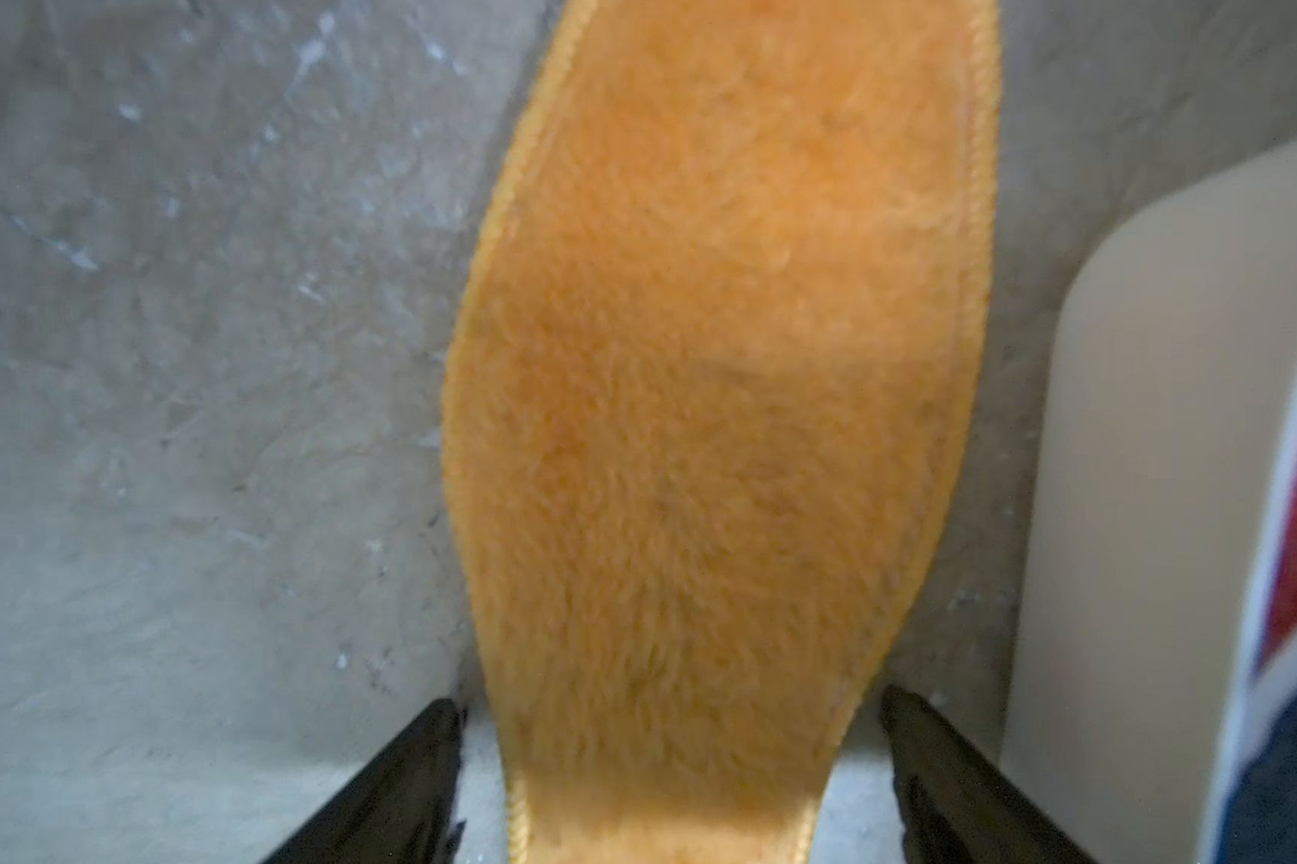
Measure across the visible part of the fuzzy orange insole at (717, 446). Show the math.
Actual size ≈ 8.2 cm
Endpoints: (443, 438), (962, 455)
Size in the image = sqrt((962 - 443)^2 + (455 - 438)^2) = 519 px
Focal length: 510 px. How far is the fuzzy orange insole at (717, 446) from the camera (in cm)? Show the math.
Distance = focal length * actual size / size in the image = 510 * 8.2 / 519 = 8.1 cm
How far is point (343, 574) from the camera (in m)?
0.090
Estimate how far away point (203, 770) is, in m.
0.099
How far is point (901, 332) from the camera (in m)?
0.075
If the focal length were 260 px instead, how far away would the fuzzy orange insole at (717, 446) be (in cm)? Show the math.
Distance = focal length * actual size / size in the image = 260 * 8.2 / 519 = 4.1 cm
